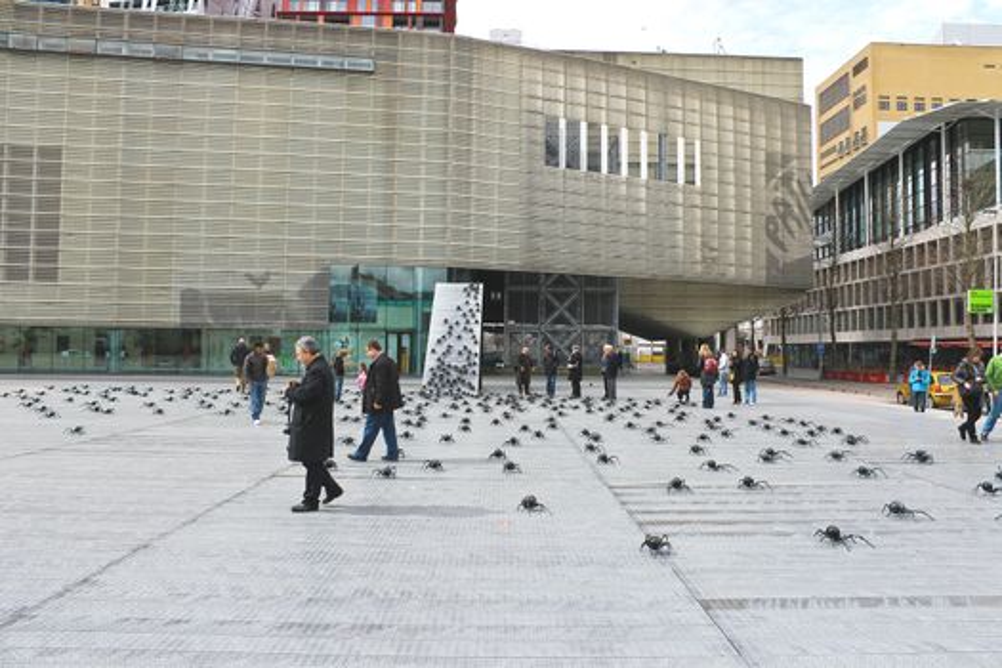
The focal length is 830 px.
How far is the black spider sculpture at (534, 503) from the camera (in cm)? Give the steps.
Endpoints: (518, 507), (547, 507)
Real size ≈ 26.9 cm
Apparent size = 547 - 518 = 29 px
Depth = focal length · real size / apparent size = 830 · 26.9 / 29 = 769.9 cm
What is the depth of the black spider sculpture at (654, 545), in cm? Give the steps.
Endpoints: (640, 545), (672, 545)
Real size ≈ 23.1 cm
Apparent size = 672 - 640 = 32 px
Depth = focal length · real size / apparent size = 830 · 23.1 / 32 = 599.2 cm
